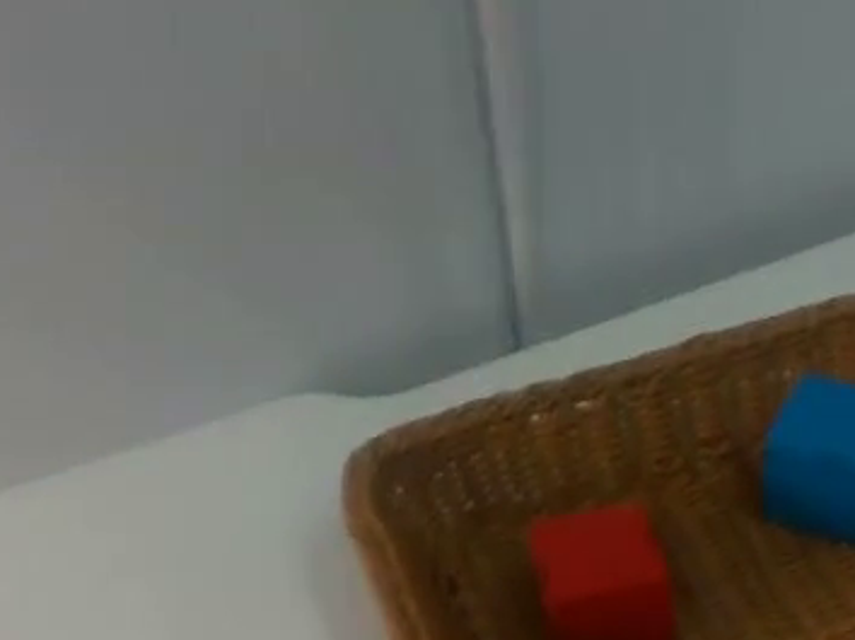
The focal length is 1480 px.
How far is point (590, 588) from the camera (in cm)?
58.2
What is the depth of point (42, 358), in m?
0.707
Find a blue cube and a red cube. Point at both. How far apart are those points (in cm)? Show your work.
Blue cube: pixel (836, 440), depth ≈ 63.4 cm
Red cube: pixel (607, 597), depth ≈ 58.2 cm
Difference in the image plane ≈ 11.9 cm
Depth difference = 63.4 − 58.2 = 5.2 cm
Total distance = √(difference in the image plane² + depth difference²) = √(11.9² + 5.2²) = 13.0 cm
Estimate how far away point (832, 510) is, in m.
0.650
